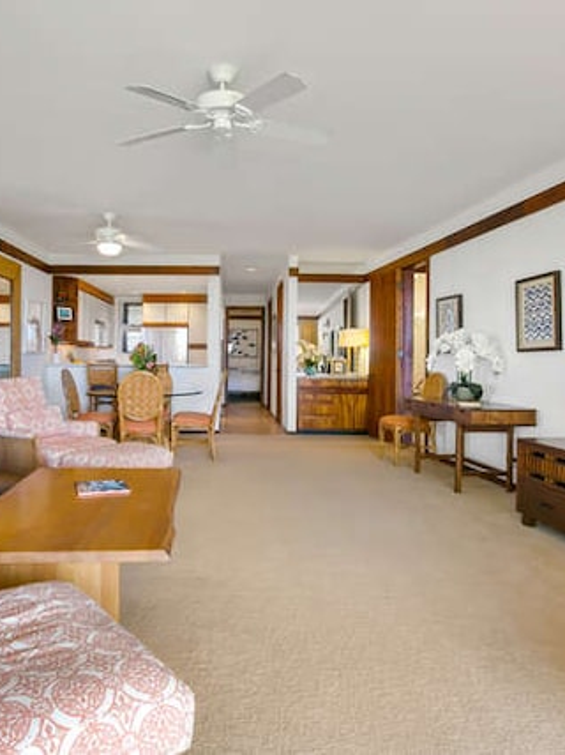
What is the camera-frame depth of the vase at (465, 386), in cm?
441.6
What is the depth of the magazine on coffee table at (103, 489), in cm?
236.3
